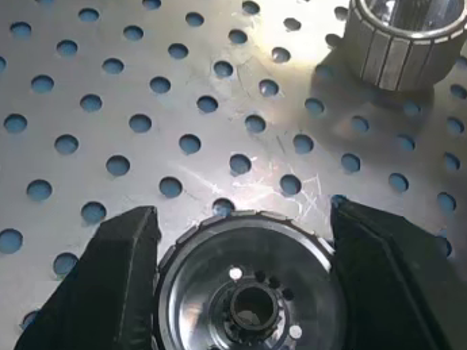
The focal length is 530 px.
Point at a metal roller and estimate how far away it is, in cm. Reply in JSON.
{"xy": [410, 20], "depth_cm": 16.1}
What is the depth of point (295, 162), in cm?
15.4
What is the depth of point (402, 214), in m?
0.15
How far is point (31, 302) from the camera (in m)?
0.12
